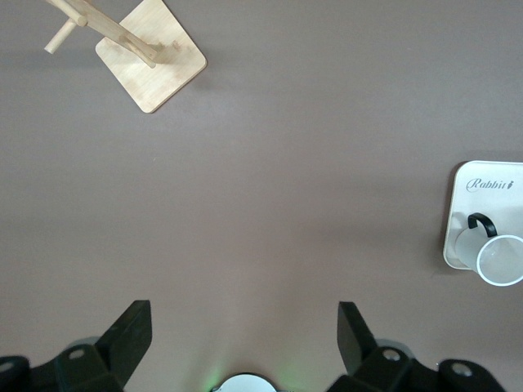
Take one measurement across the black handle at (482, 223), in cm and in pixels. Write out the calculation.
True span ≈ 5.5 cm
Opposite edges: (468, 217), (496, 230)
Span in the image = √((496 − 468)² + (230 − 217)²) = 31 px
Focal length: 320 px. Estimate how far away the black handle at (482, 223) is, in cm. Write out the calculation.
Distance from the camera = focal length × true span / span in the image = 320 × 5.5 / 31 = 56.8 cm
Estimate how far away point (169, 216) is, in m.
0.667
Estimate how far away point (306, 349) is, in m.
0.707
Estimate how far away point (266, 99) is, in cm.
61.2
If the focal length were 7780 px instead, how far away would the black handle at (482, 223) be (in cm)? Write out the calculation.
Distance from the camera = focal length × true span / span in the image = 7780 × 5.5 / 31 = 1380.3 cm
